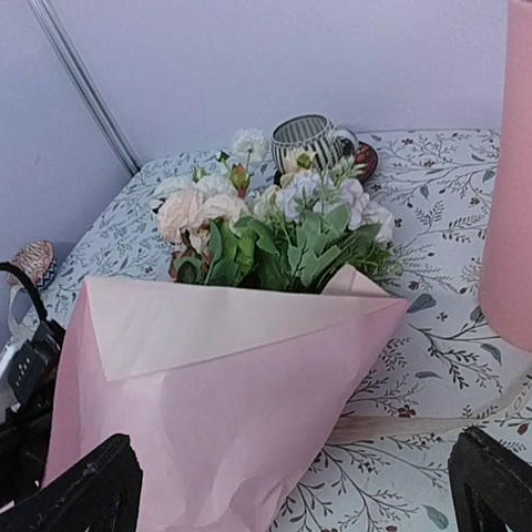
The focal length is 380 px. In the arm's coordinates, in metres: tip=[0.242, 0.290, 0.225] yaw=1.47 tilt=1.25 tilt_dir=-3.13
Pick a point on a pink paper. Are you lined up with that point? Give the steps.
Pink paper: pixel (227, 429)
Going straight down, the gripper lands at: (382, 521)
Gap right in the image ≈ -0.060 m
Gap up in the image ≈ 0.040 m
Image right, in the arm's axes = (cos(yaw), sin(yaw)) = (cos(1.47), sin(1.47)) = (0.101, 0.995)
Image up, in the arm's axes = (-sin(yaw), cos(yaw)) = (-0.995, 0.101)
Move = gap right × image right + gap up × image up = -0.060 × (0.101, 0.995) + 0.040 × (-0.995, 0.101) = (-0.046, -0.056) m
Target = tip + move = (0.242, 0.290) + (-0.046, -0.056) = (0.196, 0.234) m
Distance to move = √((-0.046)² + (-0.056)²) = 0.072 m
Lined up (within 0.02 m)? 0.072 ≥ 0.02, so no
